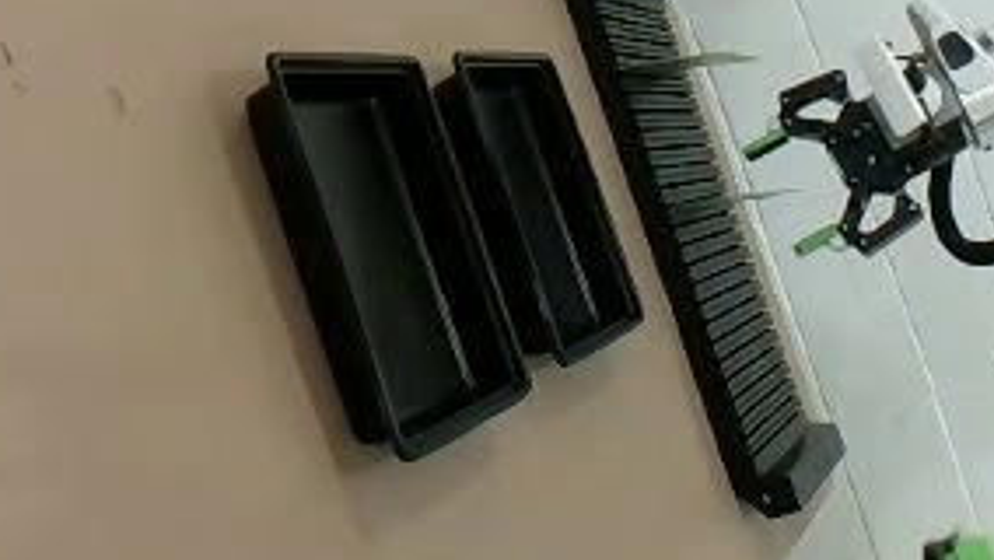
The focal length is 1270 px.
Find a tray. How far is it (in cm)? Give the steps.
Pixel: (379, 225)
Opposite edges: (322, 58), (452, 439)
Apparent size = sqrt((452 - 322)^2 + (439 - 58)^2) = 403 px
Physical size ≈ 18.9 cm
Distance from the camera = focal length * physical size / apparent size = 1270 * 18.9 / 403 = 59.6 cm
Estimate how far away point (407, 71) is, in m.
0.649
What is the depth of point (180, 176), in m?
0.503
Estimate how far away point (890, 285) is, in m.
2.133
